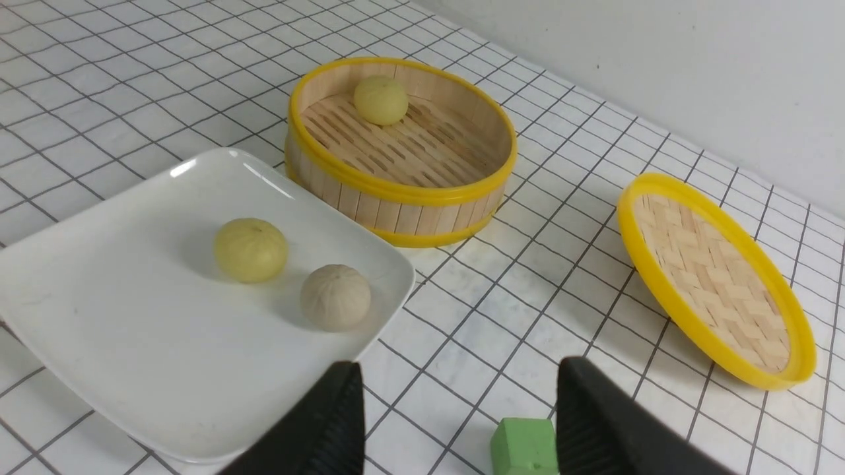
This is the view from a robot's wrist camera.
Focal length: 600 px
Tell me how wide the basket seen at (450, 172) is. Answer in inches. Tell me briefly.
The basket seen at (450, 172) is roughly 8.8 inches across.

How far is the basket seen at (450, 172) located from the green cube seen at (523, 450) (inches)? Use a full sentence.
The basket seen at (450, 172) and the green cube seen at (523, 450) sit about 11.5 inches from each other.

